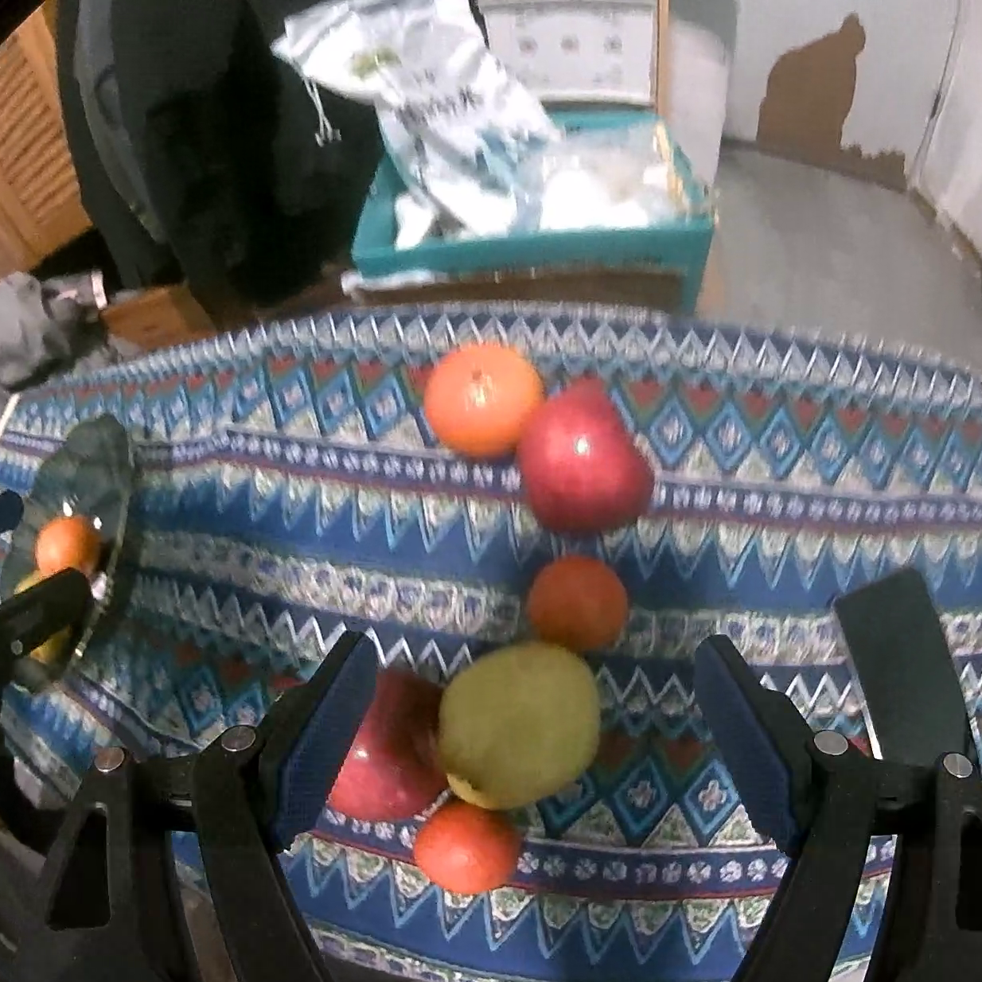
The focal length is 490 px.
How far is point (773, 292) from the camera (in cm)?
81.8
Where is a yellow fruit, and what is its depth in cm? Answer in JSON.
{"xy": [521, 713], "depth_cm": 18.0}
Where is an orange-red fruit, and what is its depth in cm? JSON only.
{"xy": [468, 846], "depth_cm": 16.6}
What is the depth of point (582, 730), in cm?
18.3
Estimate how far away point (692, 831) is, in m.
0.20
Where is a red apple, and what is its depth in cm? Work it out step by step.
Pixel: (587, 479)
Opposite edges: (542, 405), (614, 528)
Span in the image = √((614 - 542)² + (528 - 405)²) = 143 px
Real span ≈ 6.7 cm
Distance = focal length × real span / span in the image = 490 × 6.7 / 143 = 23.0 cm
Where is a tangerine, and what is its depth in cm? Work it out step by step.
Pixel: (481, 396)
Opposite edges: (449, 448), (510, 349)
Span in the image = √((510 - 449)² + (448 - 349)²) = 116 px
Real span ≈ 6.2 cm
Distance = focal length × real span / span in the image = 490 × 6.2 / 116 = 26.2 cm
